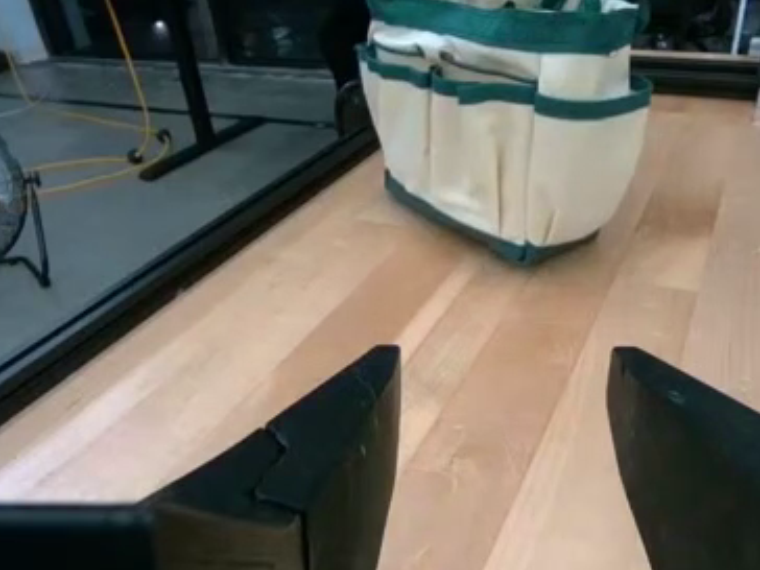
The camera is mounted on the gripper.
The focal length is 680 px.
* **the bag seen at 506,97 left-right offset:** Right: 0.9 inches
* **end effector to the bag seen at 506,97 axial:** 10.4 inches
